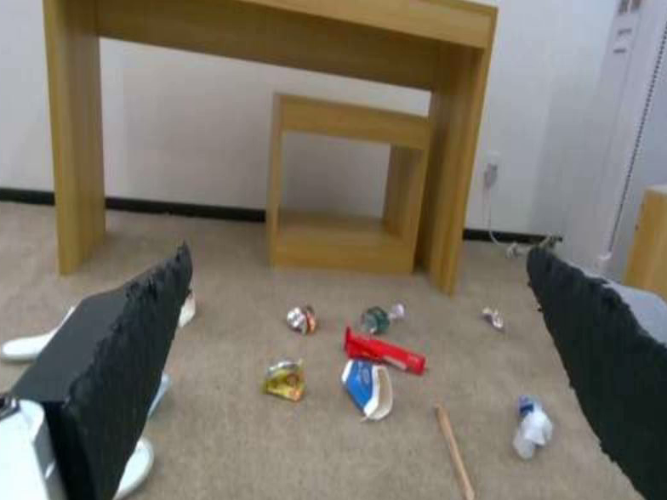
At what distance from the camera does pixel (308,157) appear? 192 cm.
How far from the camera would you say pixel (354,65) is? 161 cm.
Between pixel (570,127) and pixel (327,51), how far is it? 143 cm.
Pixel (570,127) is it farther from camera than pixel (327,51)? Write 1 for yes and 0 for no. 1
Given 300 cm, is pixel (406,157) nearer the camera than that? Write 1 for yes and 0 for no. 1
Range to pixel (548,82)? 211 cm.
